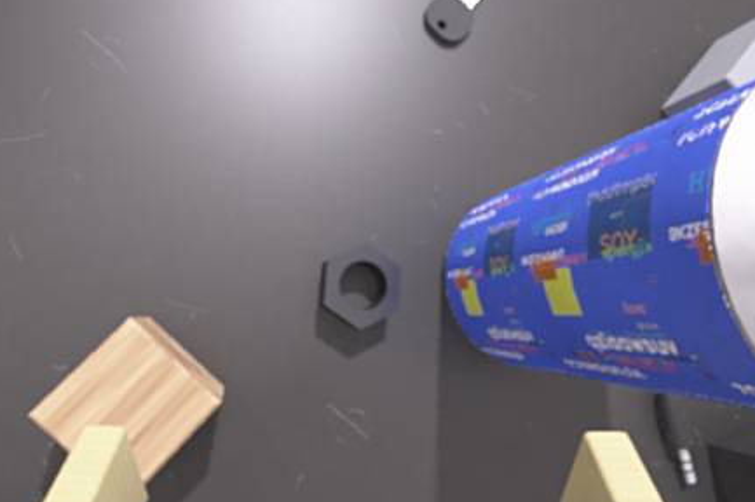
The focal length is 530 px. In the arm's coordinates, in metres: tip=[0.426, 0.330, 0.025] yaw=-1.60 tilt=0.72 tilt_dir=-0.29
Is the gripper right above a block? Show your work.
Block: pixel (135, 394)
Where the gripper would land, going straight down: (308, 407)
Gap right in the image ≈ -0.051 m
Gap up in the image ≈ 0.010 m
Image right, in the arm's axes = (cos(yaw), sin(yaw)) = (cos(-1.60), sin(-1.60)) = (-0.029, -1.000)
Image up, in the arm's axes = (-sin(yaw), cos(yaw)) = (1.000, -0.029)
Move = gap right · image right + gap up · image up = -0.051 · (-0.029, -1.000) + 0.010 · (1.000, -0.029) = (0.011, 0.051) m
Target = tip + move = (0.426, 0.330) + (0.011, 0.051) = (0.437, 0.381) m
Distance to move = √(0.011² + 0.051²) = 0.052 m
Lined up (within 0.02 m)? 0.052 ≥ 0.02, so no
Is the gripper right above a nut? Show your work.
Nut: pixel (382, 278)
Where the gripper would land, going straight down: (308, 407)
Gap right in the image ≈ 0.024 m
Gap up in the image ≈ 0.045 m
Image right, in the arm's axes = (cos(yaw), sin(yaw)) = (cos(-1.60), sin(-1.60)) = (-0.029, -1.000)
Image up, in the arm's axes = (-sin(yaw), cos(yaw)) = (1.000, -0.029)
Move = gap right · image right + gap up · image up = 0.024 · (-0.029, -1.000) + 0.045 · (1.000, -0.029) = (0.044, -0.025) m
Target = tip + move = (0.426, 0.330) + (0.044, -0.025) = (0.470, 0.305) m
Distance to move = √(0.044² + (-0.025)²) = 0.051 m
Lined up (within 0.02 m)? 0.051 ≥ 0.02, so no
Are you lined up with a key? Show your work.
Key: pixel (461, 6)
Where the gripper would land, going straight down: (308, 407)
Gap right in the image ≈ 0.058 m
Gap up in the image ≈ 0.155 m
Image right, in the arm's axes = (cos(yaw), sin(yaw)) = (cos(-1.60), sin(-1.60)) = (-0.029, -1.000)
Image up, in the arm's axes = (-sin(yaw), cos(yaw)) = (1.000, -0.029)
Move = gap right · image right + gap up · image up = 0.058 · (-0.029, -1.000) + 0.155 · (1.000, -0.029) = (0.153, -0.062) m
Target = tip + move = (0.426, 0.330) + (0.153, -0.062) = (0.579, 0.268) m
Distance to move = √(0.153² + (-0.062)²) = 0.165 m
Lined up (within 0.02 m)? 0.165 ≥ 0.02, so no
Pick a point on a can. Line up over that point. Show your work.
Can: pixel (651, 258)
Where the gripper would land, going straight down: (308, 407)
Gap right in the image ≈ 0.049 m
Gap up in the image ≈ 0.042 m
Image right, in the arm's axes = (cos(yaw), sin(yaw)) = (cos(-1.60), sin(-1.60)) = (-0.029, -1.000)
Image up, in the arm's axes = (-sin(yaw), cos(yaw)) = (1.000, -0.029)
Move = gap right · image right + gap up · image up = 0.049 · (-0.029, -1.000) + 0.042 · (1.000, -0.029) = (0.041, -0.050) m
Target = tip + move = (0.426, 0.330) + (0.041, -0.050) = (0.467, 0.280) m
Distance to move = √(0.041² + (-0.050)²) = 0.065 m
Already lined up (within 0.02 m)? 0.065 ≥ 0.02, so no
